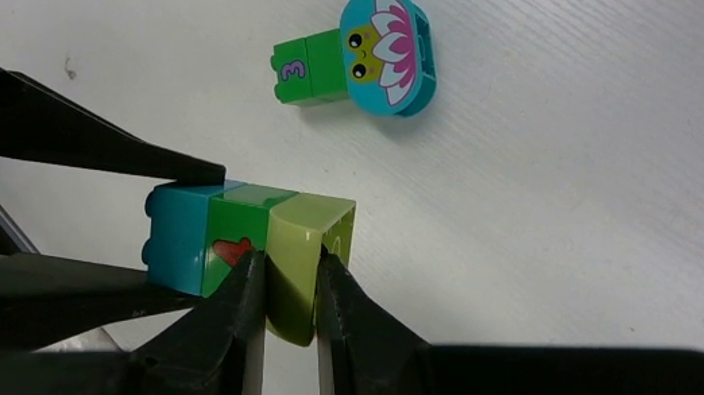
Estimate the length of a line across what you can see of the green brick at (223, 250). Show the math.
Actual size ~ 3.6 cm
Opposite edges: (202, 288), (258, 187)
Apparent size = sqrt((258 - 202)**2 + (288 - 187)**2) = 115 px
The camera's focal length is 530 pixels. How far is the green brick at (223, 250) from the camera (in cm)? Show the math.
Distance = focal length * actual size / apparent size = 530 * 3.6 / 115 = 16.6 cm
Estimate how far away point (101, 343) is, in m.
0.403
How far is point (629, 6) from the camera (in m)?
0.234
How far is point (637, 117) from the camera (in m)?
0.236
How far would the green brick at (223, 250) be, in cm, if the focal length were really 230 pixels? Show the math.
Distance = focal length * actual size / apparent size = 230 * 3.6 / 115 = 7.2 cm
